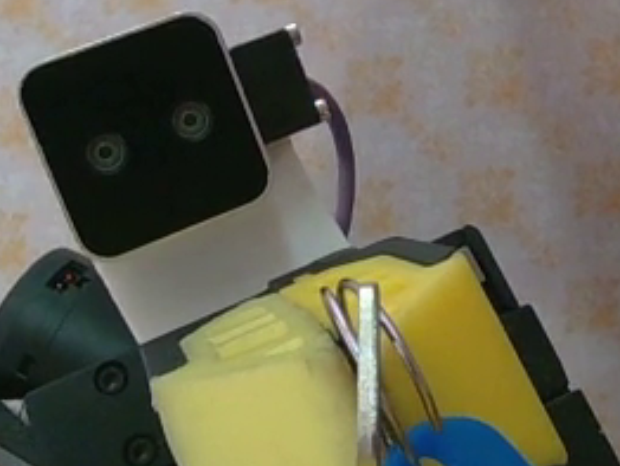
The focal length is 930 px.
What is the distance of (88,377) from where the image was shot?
18.3 centimetres

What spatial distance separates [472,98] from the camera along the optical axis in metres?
0.708

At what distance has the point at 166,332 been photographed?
7.75 inches

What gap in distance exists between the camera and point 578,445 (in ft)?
0.585

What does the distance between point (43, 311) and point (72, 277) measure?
0.51 inches

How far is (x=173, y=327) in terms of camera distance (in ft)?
0.646

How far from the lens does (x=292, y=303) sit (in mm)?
155

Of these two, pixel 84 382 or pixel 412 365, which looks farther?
pixel 84 382

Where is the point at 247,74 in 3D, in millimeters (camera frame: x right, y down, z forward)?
(-13, -34, 196)

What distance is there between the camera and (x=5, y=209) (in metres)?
0.718

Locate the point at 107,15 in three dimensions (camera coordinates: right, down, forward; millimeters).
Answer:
(-151, -164, 697)

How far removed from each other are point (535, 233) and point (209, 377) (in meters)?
0.631

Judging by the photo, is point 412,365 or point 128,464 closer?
point 412,365

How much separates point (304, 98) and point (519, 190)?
54.4cm

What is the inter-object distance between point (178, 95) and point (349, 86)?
0.527m

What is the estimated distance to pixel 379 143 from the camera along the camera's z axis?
71.2 centimetres

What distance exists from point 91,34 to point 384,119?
23.0cm

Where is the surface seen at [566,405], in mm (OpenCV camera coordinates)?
(51, 34, 183)

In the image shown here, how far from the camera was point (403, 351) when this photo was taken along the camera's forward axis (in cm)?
11.7

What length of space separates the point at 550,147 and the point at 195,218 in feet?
1.862
